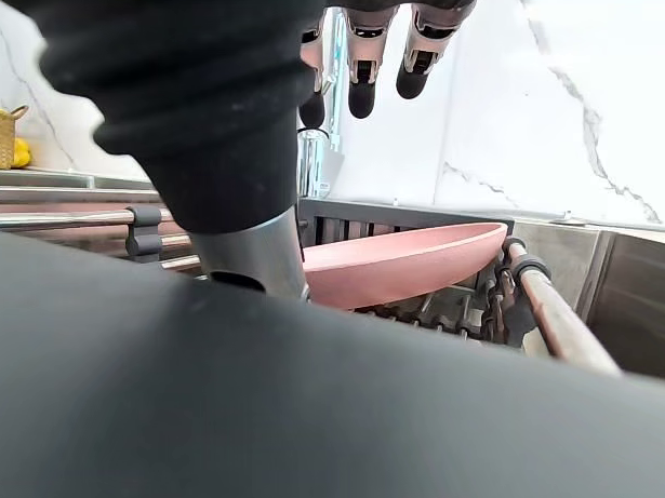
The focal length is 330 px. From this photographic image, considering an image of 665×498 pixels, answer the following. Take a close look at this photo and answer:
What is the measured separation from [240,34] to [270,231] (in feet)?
0.106

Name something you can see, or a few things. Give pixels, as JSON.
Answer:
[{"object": "plate", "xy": [408, 261]}]

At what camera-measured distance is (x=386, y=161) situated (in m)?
0.553

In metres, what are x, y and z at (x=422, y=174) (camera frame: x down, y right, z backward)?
(-0.118, 0.142, -0.525)

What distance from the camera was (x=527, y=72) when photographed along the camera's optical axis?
0.484 meters

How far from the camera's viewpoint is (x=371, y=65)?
0.607ft

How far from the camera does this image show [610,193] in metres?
0.425

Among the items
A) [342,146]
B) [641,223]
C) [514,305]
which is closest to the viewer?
[514,305]

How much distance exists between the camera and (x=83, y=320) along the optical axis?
0.050 metres

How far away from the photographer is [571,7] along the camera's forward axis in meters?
0.467

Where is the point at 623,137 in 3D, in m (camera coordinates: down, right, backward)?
(-0.143, 0.373, -0.428)

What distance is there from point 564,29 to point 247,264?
615 mm

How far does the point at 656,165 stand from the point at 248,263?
0.551m

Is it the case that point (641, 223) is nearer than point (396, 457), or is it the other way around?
point (396, 457)

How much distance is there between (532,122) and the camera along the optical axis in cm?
47.2

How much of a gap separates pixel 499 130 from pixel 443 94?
0.346ft

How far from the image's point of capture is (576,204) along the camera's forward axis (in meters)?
0.437

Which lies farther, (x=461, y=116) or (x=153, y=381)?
(x=461, y=116)
